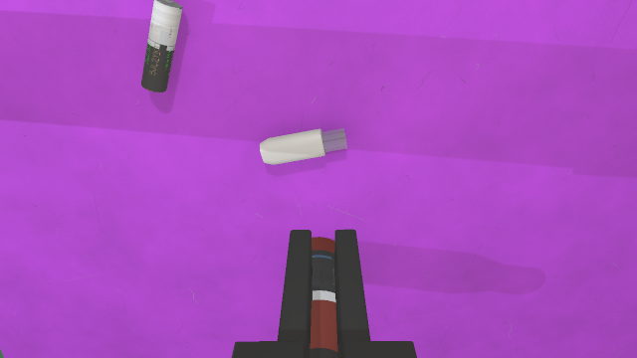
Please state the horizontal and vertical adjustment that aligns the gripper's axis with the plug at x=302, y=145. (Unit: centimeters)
Jog 1.3 cm to the left and 0.5 cm up.
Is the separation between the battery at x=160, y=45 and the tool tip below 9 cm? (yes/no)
no
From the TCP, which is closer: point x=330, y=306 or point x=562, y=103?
It's point x=330, y=306.
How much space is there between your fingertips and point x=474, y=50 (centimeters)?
Point x=474, y=50 is 15.4 cm away.
